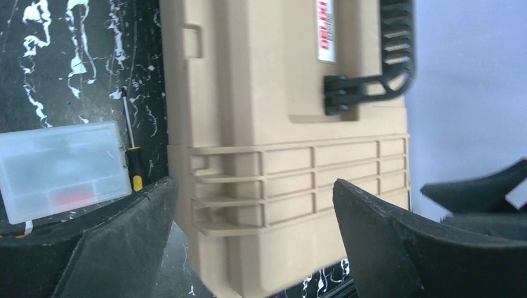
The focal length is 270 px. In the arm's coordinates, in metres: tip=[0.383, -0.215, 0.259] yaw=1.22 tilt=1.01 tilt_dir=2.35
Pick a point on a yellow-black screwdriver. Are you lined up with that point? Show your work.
Yellow-black screwdriver: at (136, 167)
Going straight down, the gripper lands at: (223, 177)
Error right in the image ≈ -0.018 m
Error up in the image ≈ -0.003 m
Image right, in the arm's axes = (cos(yaw), sin(yaw)) = (cos(1.22), sin(1.22)) = (0.344, 0.939)
Image up, in the arm's axes = (-sin(yaw), cos(yaw)) = (-0.939, 0.344)
Move = error right * image right + error up * image up = -0.018 * (0.344, 0.939) + (-0.003) * (-0.939, 0.344) = (-0.003, -0.018) m
Target = tip + move = (0.383, -0.215) + (-0.003, -0.018) = (0.380, -0.233) m
Length of the move = sqrt((-0.003)^2 + (-0.018)^2) = 0.018 m
Lined up (within 0.02 m)? 0.018 < 0.02, so yes
